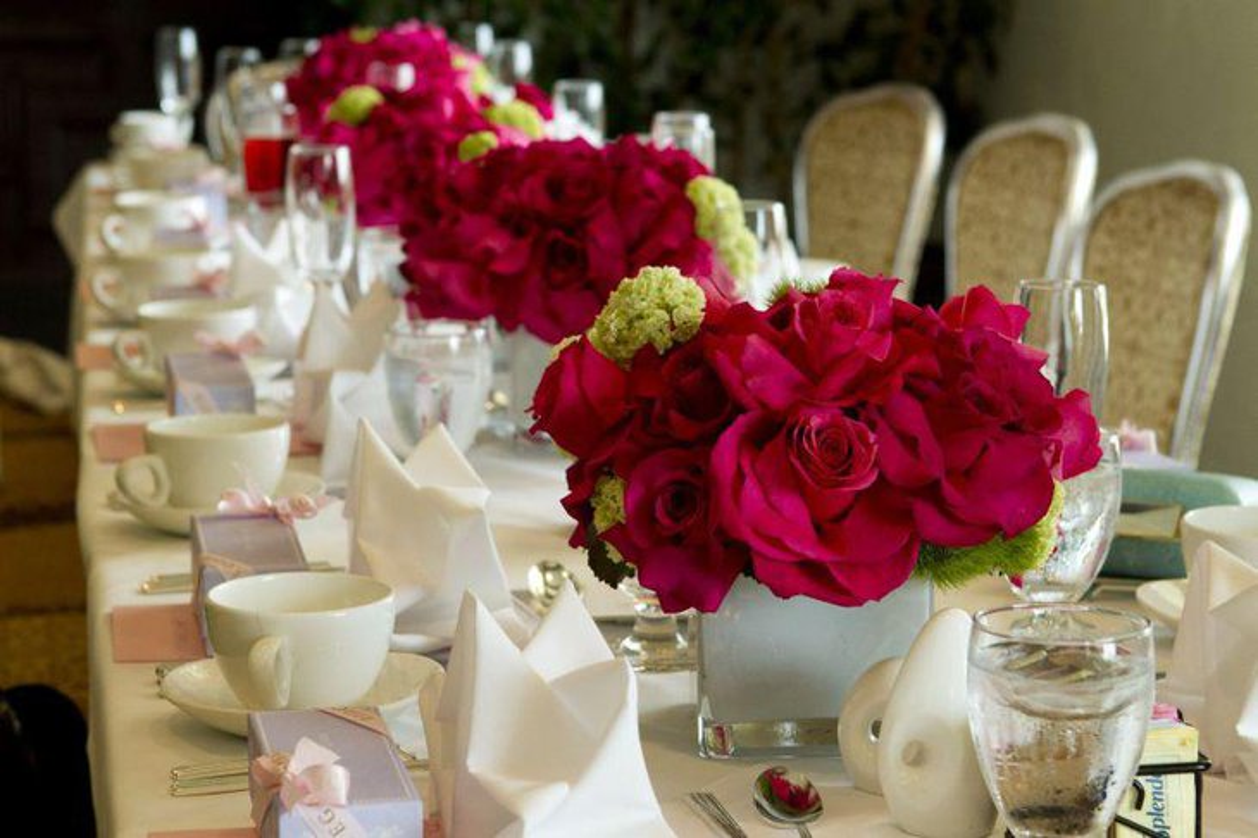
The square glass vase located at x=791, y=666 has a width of 0.14 meters.
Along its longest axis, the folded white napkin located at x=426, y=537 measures 0.14 meters.
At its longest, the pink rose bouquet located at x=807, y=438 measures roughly 0.28 meters.
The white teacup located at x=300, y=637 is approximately 0.09 meters in width.
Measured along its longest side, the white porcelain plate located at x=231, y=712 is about 0.15 meters.
